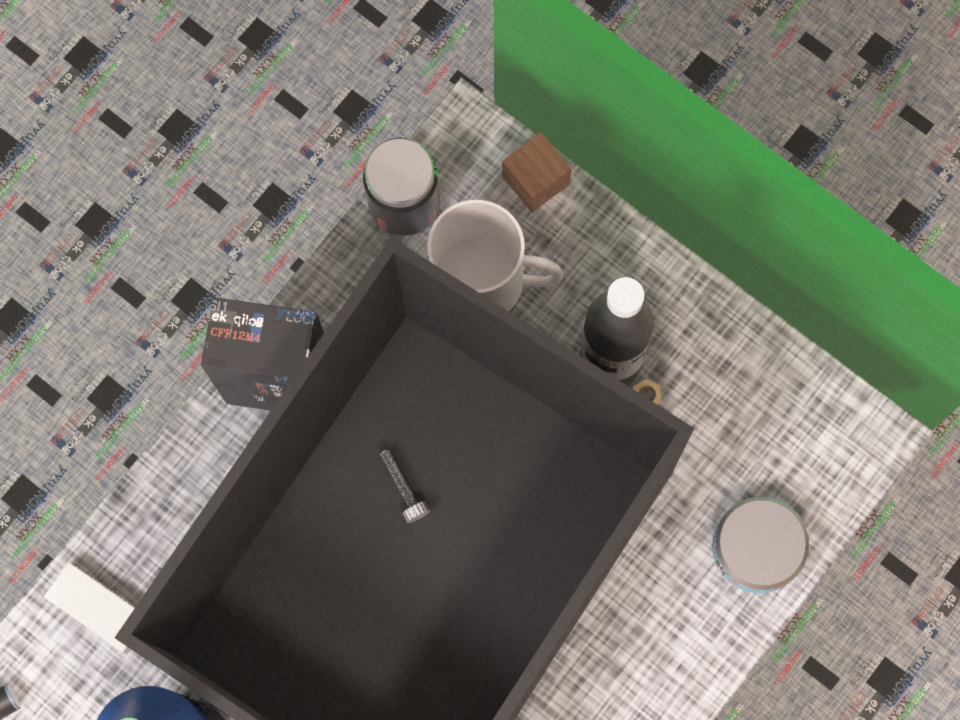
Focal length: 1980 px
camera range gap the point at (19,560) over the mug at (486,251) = 0.9 meters.
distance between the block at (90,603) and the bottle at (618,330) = 0.5 meters.
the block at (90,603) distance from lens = 1.8 meters.
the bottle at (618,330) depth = 1.7 meters.
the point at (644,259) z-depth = 1.9 meters.
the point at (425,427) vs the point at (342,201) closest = The point at (425,427).
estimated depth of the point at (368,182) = 1.8 meters.
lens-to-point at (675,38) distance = 2.9 meters.
